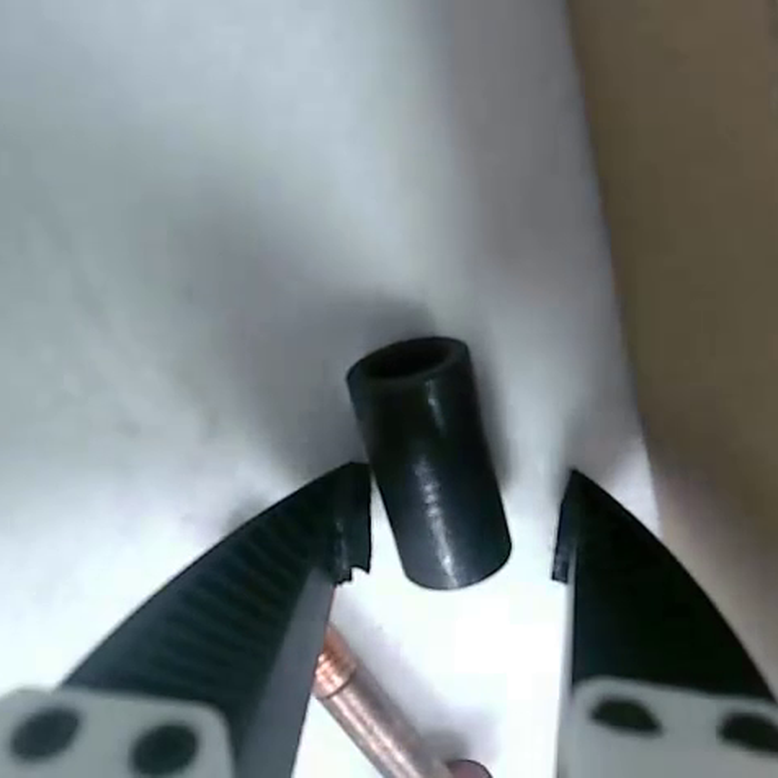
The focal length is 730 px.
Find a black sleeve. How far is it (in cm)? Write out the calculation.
Position in the image: (432, 458)
Endpoints: (402, 342), (463, 586)
Span in pixels = √((463 - 402)² + (586 - 342)²) = 252 px
True span ≈ 4.2 cm
Depth = focal length · true span / span in pixels = 730 · 4.2 / 252 = 12.2 cm
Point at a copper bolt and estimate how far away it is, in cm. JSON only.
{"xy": [370, 705], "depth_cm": 14.1}
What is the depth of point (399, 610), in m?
0.142
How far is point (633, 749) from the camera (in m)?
0.074
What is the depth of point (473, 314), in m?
0.119
